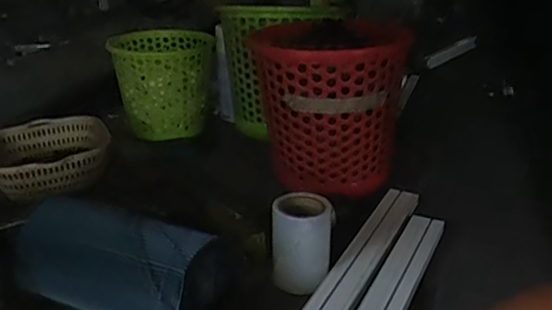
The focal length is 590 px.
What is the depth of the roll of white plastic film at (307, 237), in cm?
72.0
